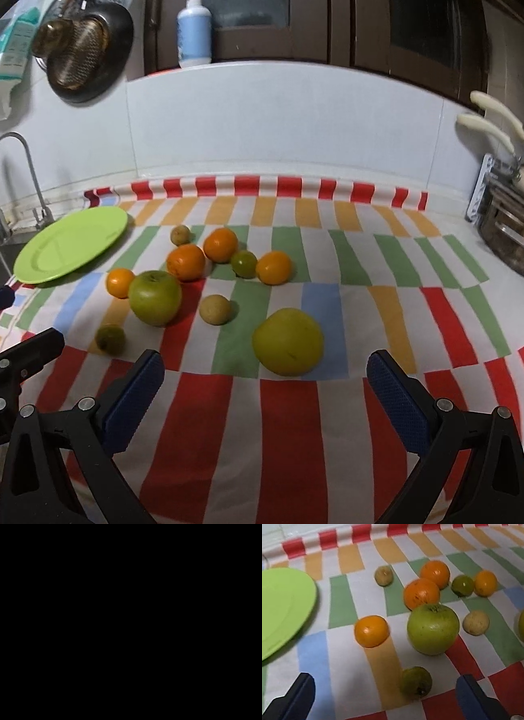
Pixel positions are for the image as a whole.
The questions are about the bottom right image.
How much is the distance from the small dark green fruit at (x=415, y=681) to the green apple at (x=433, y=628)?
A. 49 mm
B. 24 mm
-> A. 49 mm
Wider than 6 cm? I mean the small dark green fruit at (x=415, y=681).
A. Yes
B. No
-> B. No
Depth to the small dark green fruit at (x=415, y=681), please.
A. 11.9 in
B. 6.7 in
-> B. 6.7 in
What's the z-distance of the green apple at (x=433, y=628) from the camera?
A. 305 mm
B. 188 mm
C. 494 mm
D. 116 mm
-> B. 188 mm
